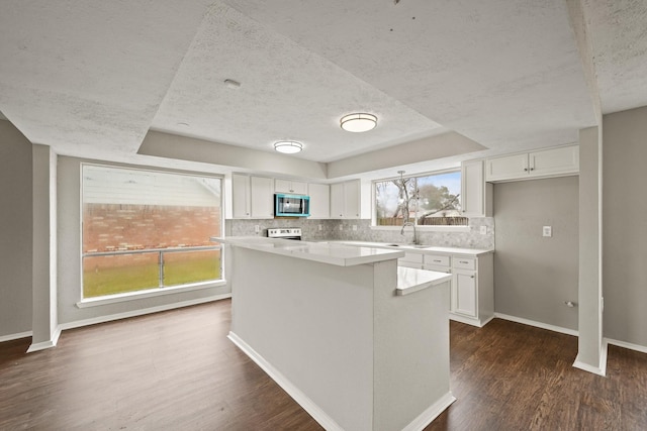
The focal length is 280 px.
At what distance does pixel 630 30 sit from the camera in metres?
1.72

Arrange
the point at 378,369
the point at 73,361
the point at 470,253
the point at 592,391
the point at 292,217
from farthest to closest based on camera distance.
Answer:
the point at 292,217, the point at 470,253, the point at 73,361, the point at 592,391, the point at 378,369

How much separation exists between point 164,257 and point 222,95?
299 centimetres

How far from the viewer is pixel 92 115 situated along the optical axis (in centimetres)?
224

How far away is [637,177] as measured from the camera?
9.49 ft

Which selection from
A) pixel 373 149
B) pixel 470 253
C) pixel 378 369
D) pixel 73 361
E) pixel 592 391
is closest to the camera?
pixel 378 369

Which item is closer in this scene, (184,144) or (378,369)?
(378,369)

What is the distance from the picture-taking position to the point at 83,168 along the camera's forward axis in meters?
3.82

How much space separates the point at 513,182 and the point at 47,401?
5.26m

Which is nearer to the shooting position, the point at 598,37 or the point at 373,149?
the point at 598,37

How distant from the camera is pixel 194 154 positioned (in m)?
3.87

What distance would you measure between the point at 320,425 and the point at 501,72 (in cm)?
245

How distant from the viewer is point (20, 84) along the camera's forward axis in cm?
171

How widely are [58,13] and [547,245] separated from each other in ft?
15.5

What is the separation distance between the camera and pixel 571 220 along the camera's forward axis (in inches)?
132

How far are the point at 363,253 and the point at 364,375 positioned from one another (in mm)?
732

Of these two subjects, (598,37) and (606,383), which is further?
(606,383)

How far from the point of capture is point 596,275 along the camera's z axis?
248cm

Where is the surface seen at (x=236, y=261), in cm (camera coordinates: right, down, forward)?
(-100, 53, 323)

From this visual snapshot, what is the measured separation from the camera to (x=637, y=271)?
2898 mm

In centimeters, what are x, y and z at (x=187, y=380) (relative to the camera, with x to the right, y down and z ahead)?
(-117, 142, 243)

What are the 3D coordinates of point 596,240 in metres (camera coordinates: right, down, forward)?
(2.41, 0.22, 2.48)

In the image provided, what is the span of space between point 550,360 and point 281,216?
410 centimetres
